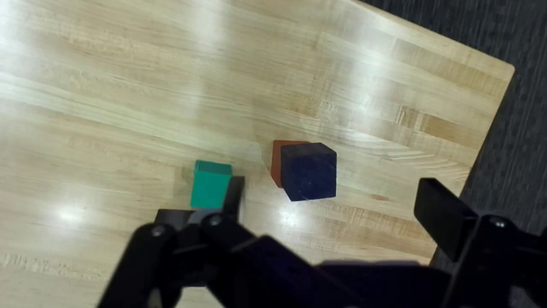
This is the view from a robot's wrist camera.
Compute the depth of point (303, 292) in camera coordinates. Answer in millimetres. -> 73 millimetres.
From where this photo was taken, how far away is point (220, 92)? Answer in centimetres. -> 39 centimetres.
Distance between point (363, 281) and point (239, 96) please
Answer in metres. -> 0.33 metres.
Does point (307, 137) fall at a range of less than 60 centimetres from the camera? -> Yes.
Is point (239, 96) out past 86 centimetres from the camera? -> No.
